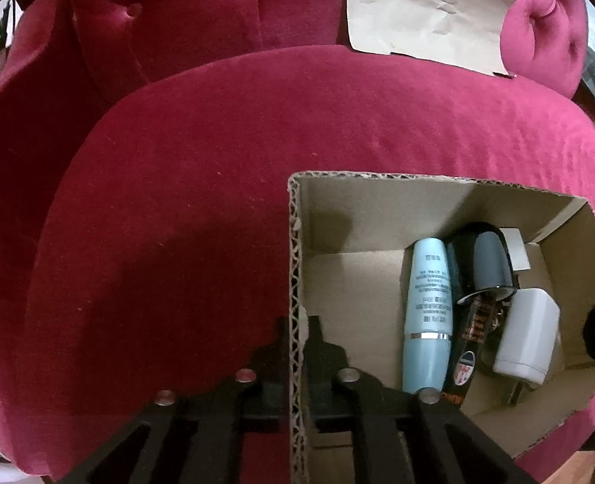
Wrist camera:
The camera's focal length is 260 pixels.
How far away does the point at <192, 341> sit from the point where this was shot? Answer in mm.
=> 135
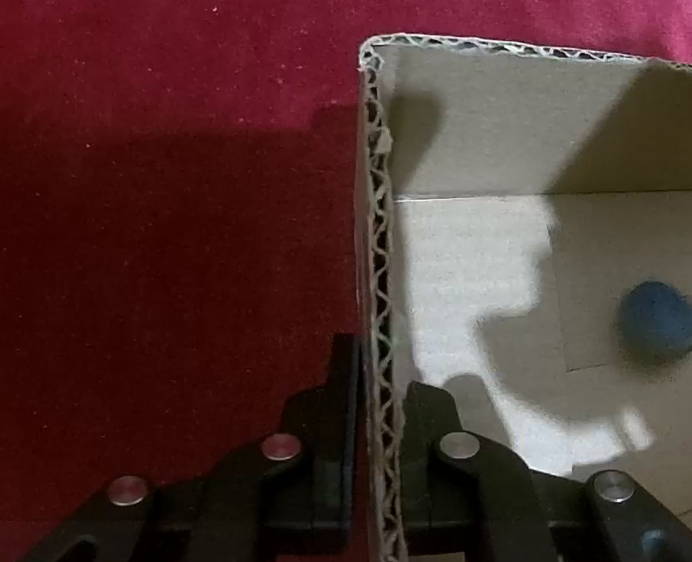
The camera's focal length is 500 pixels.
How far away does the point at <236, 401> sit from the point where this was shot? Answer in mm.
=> 133
